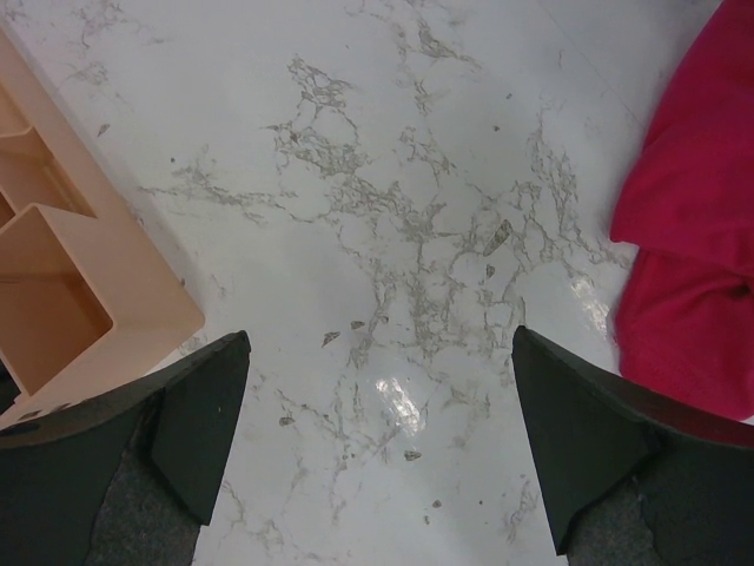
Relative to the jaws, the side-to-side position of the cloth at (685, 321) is 0.174 m to the right.
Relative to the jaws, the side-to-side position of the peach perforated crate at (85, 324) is 0.196 m to the left.
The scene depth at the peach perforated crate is 0.304 m.
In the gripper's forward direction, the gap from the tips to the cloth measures 0.070 m.
